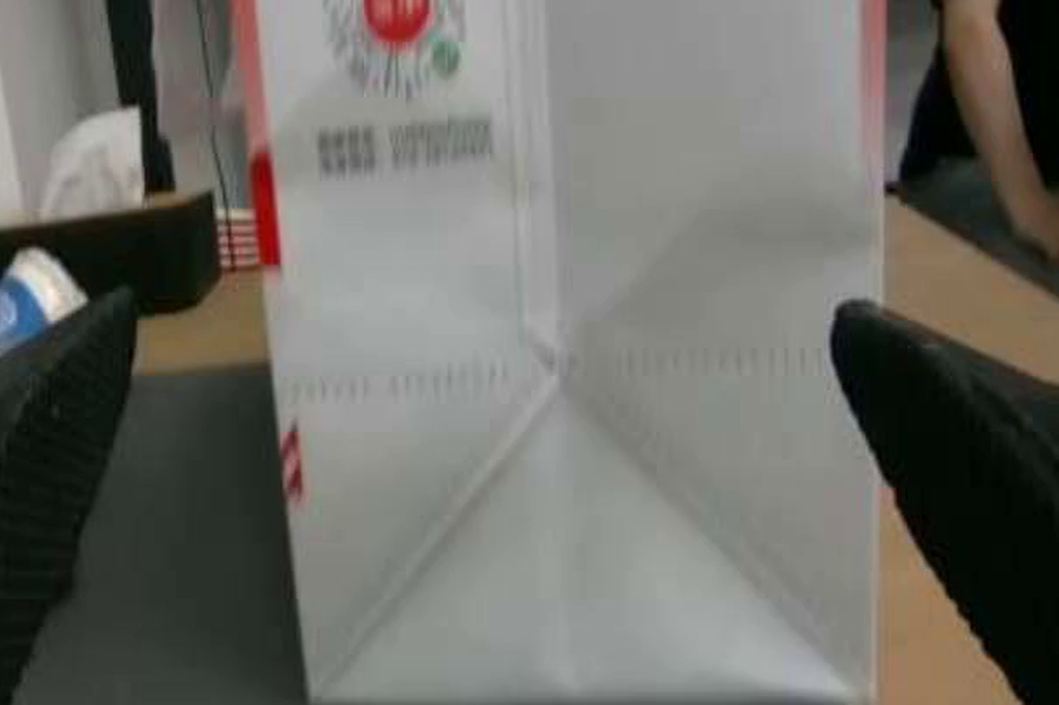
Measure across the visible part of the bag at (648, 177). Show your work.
Real span ≈ 18.1 cm
Opposite edges: (274, 183), (878, 174)
Span in the image = √((878 − 274)² + (183 − 174)²) = 604 px
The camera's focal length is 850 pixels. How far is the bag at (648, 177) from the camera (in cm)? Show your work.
Depth = focal length × real span / span in the image = 850 × 18.1 / 604 = 25.5 cm
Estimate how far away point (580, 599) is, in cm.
29.3
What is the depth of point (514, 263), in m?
0.269
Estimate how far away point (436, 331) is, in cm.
27.6
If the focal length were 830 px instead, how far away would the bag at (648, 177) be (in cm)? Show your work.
Depth = focal length × real span / span in the image = 830 × 18.1 / 604 = 24.9 cm
